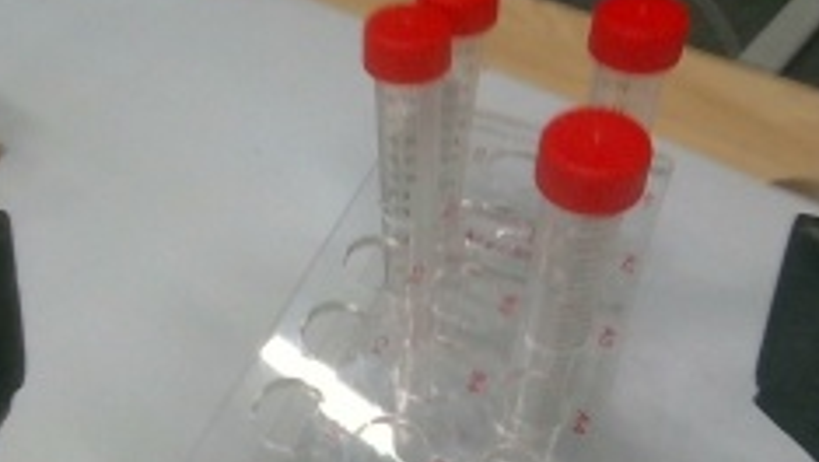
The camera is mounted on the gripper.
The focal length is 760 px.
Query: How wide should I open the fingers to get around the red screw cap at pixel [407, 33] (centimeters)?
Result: approx. 2 centimeters
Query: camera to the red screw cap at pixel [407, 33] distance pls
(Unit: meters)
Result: approx. 0.17 meters
